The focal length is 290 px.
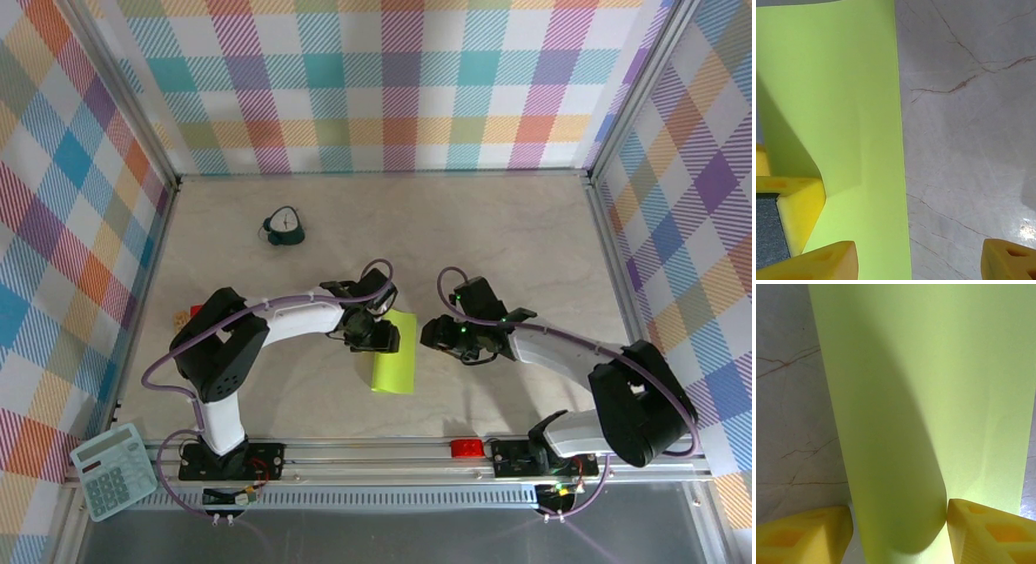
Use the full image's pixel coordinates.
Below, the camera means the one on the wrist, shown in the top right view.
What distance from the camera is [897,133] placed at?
0.133m

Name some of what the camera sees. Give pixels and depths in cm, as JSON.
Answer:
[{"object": "sheet", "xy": [844, 80], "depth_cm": 14.3}]

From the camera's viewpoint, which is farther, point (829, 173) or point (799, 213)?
point (829, 173)

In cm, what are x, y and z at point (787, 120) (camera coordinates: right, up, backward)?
(-6.2, 1.1, -16.9)

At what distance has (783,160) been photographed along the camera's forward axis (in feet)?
0.586

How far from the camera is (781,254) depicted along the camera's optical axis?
129 mm

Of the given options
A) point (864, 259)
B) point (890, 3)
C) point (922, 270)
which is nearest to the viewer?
point (890, 3)

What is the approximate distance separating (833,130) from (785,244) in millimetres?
60

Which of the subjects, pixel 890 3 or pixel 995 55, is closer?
pixel 995 55

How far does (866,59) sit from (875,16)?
0.062ft

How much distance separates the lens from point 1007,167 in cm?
10.4

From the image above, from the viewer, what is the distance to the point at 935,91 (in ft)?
0.379

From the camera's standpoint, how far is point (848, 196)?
0.521 feet

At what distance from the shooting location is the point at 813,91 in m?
0.155

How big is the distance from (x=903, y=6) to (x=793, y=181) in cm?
9.7

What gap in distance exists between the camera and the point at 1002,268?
6.9 centimetres

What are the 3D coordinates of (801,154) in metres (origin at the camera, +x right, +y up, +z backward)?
(-0.055, -0.009, -0.173)

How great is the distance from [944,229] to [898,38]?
86 mm
